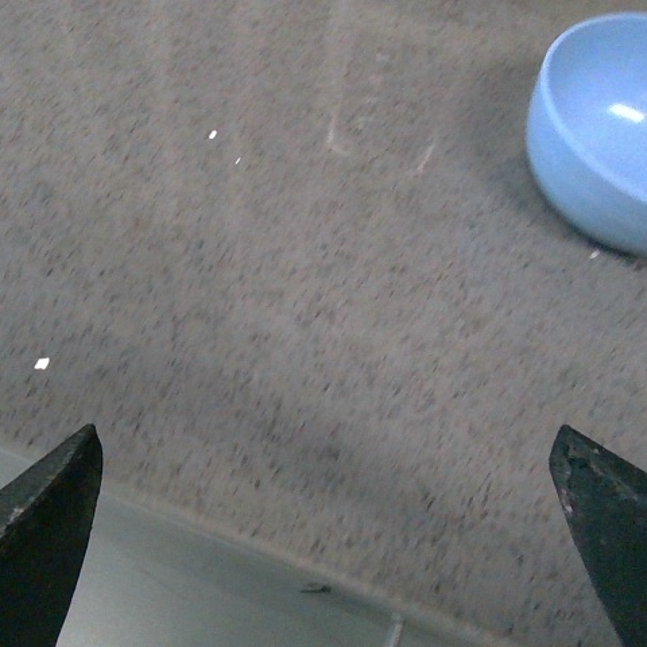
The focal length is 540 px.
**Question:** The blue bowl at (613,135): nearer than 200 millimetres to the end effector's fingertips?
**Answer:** no

